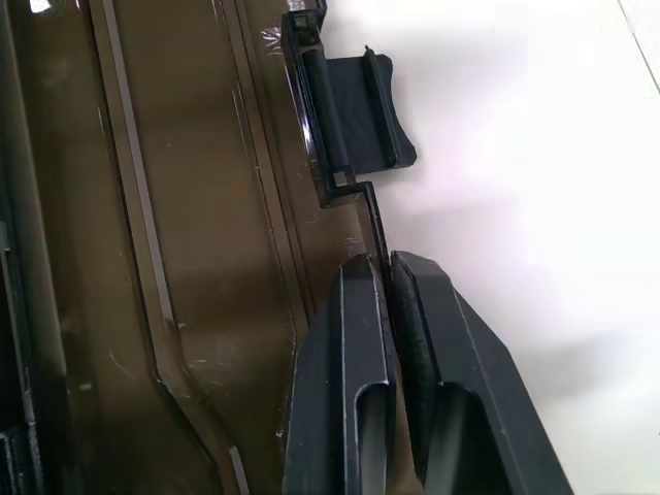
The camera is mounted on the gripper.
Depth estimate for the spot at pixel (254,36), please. 11.3 cm.
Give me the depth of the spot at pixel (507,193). 12.2 cm.
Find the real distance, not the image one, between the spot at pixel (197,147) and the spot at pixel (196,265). 3.1 cm.
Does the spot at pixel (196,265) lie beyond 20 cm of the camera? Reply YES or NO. NO.
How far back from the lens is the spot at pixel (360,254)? 10.6 cm.
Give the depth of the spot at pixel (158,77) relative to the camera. 10.8 cm.
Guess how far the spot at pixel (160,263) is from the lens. 10.0 cm.
